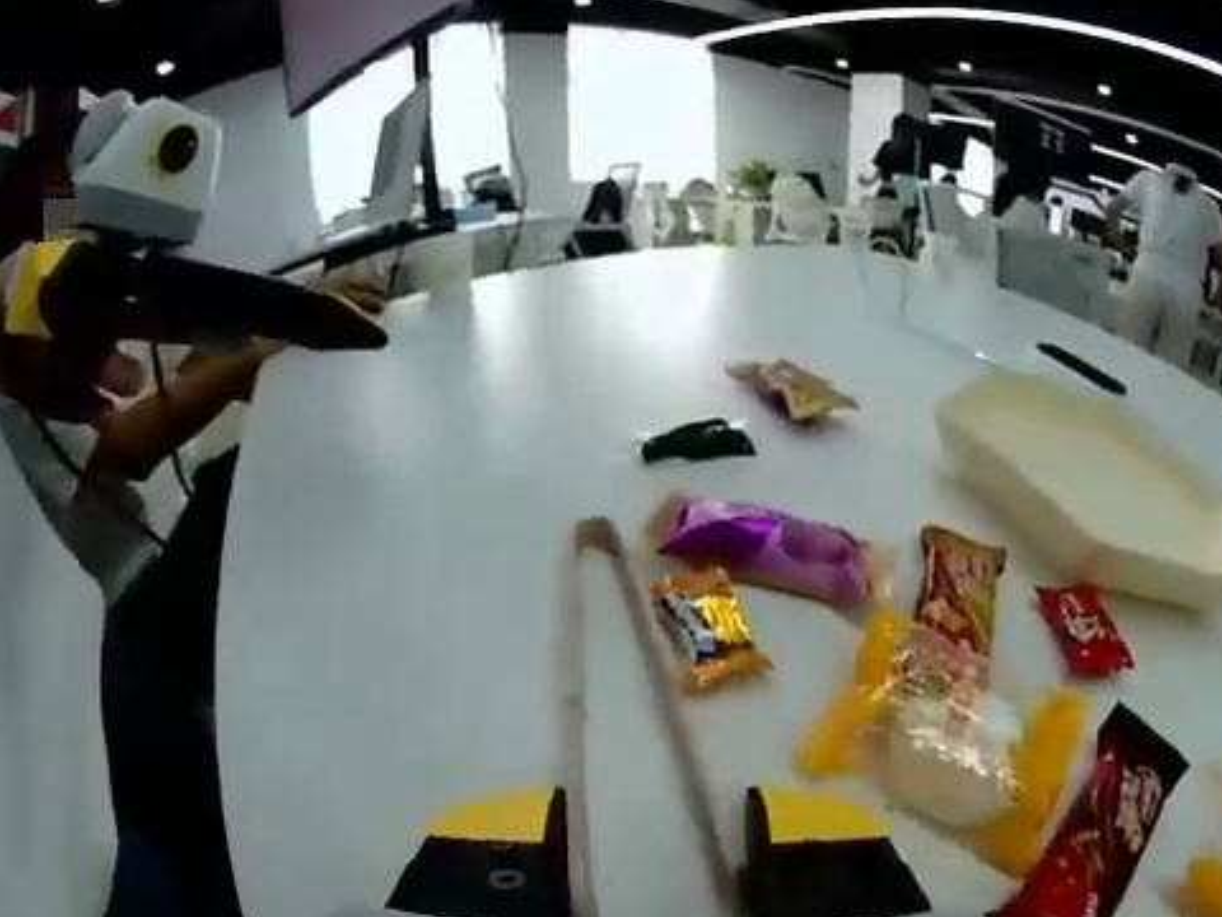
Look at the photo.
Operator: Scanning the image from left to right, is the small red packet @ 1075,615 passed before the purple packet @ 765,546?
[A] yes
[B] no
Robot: B
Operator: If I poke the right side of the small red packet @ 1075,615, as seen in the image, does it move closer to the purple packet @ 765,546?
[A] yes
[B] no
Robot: A
